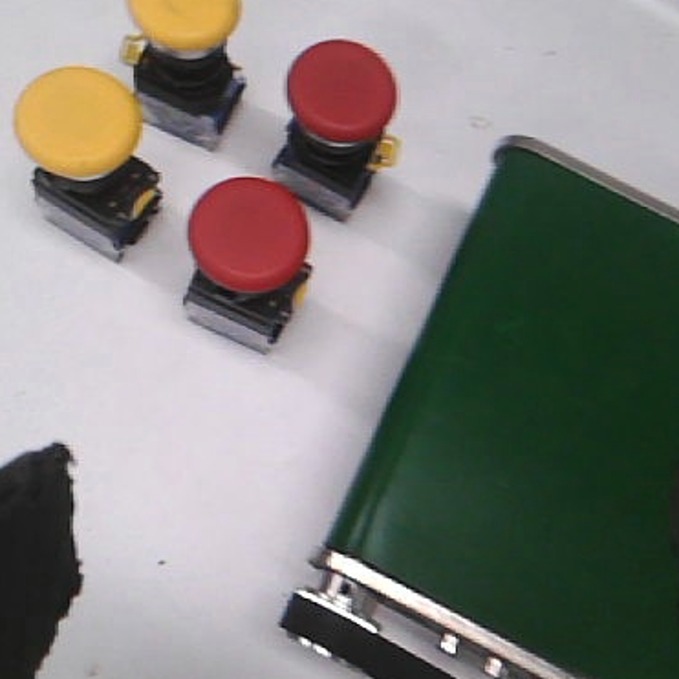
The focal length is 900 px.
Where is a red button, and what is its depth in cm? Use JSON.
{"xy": [249, 224], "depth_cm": 27.7}
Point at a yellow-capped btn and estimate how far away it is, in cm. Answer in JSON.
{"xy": [77, 118], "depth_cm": 28.0}
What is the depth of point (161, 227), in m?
0.351
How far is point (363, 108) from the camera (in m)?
0.298
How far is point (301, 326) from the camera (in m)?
0.346
